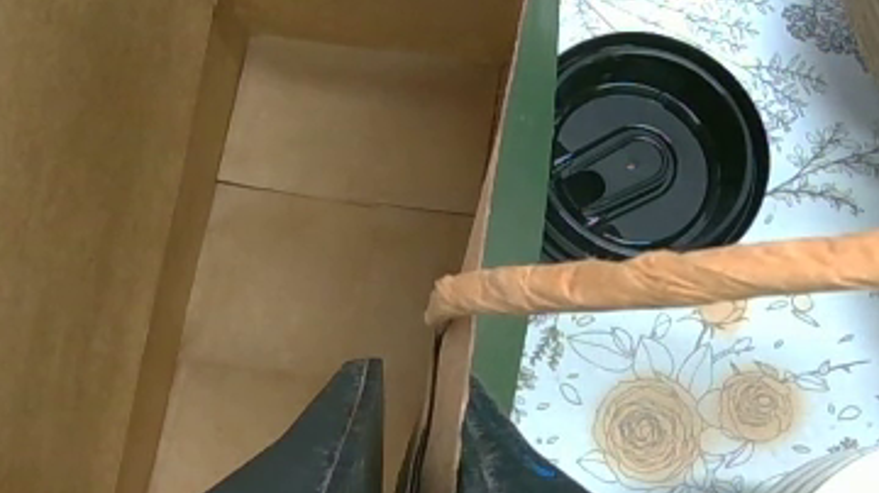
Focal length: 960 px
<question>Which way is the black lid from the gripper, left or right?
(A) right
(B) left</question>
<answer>(A) right</answer>
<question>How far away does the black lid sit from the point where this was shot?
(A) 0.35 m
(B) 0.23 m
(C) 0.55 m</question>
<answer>(A) 0.35 m</answer>
